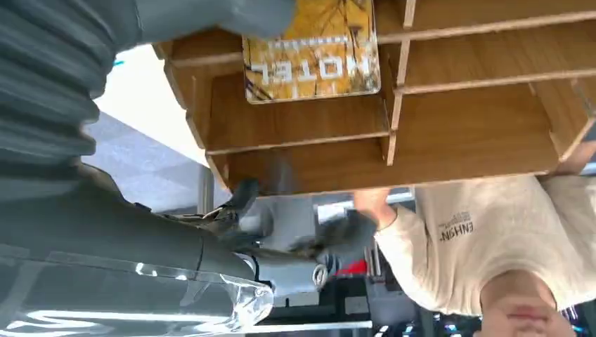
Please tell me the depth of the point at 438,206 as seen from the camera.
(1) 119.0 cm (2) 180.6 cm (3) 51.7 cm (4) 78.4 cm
(4)

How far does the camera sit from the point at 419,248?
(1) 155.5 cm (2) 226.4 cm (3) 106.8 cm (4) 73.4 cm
(4)

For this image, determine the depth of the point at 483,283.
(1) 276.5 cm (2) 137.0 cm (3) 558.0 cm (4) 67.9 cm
(4)

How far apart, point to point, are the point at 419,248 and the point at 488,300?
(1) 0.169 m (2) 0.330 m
(1)

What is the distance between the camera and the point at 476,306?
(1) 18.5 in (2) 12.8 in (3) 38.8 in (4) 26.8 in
(4)

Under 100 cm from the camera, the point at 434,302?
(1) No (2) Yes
(2)

